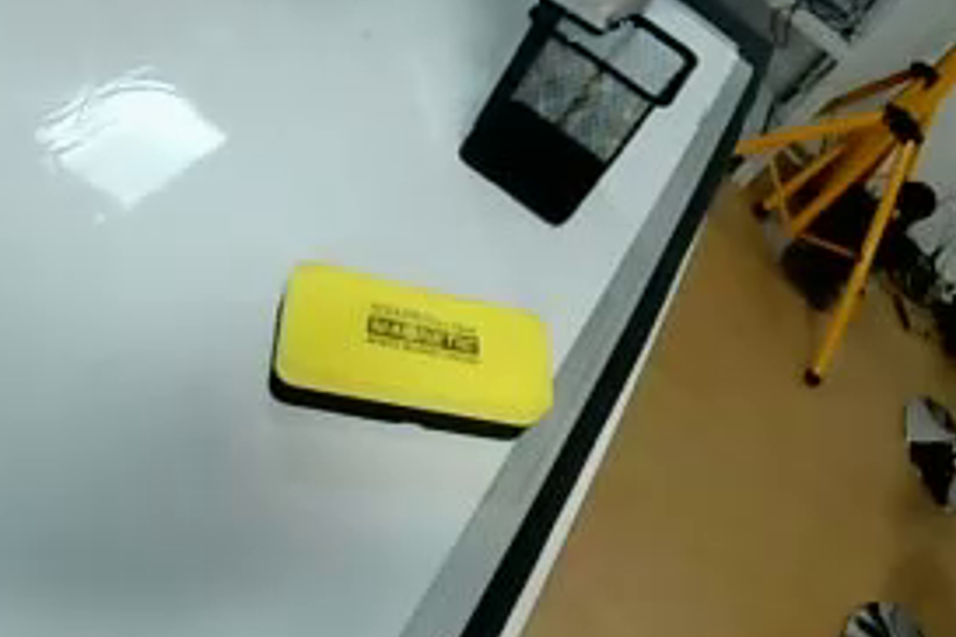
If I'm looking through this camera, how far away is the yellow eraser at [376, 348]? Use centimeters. 27.2 cm.
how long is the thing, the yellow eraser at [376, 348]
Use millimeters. 108 mm.
